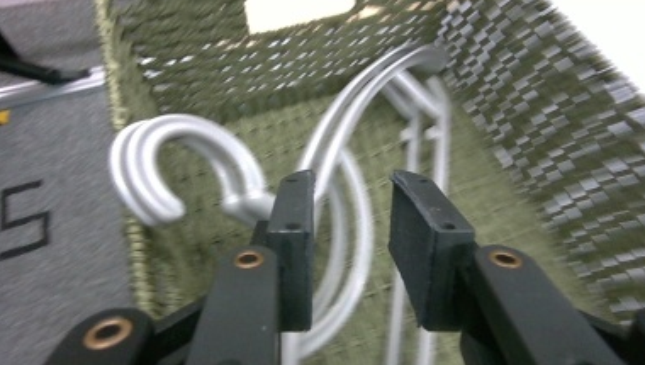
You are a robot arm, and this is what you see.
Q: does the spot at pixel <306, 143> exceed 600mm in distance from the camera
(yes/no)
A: no
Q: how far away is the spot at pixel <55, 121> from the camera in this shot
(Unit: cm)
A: roughly 103.2cm
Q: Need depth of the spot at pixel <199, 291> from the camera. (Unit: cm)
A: roughly 23.8cm
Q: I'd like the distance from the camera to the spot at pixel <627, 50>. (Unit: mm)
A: roughly 385mm
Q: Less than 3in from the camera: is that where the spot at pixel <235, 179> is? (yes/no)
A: no
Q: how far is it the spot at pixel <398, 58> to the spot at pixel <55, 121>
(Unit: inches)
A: roughly 43.4in
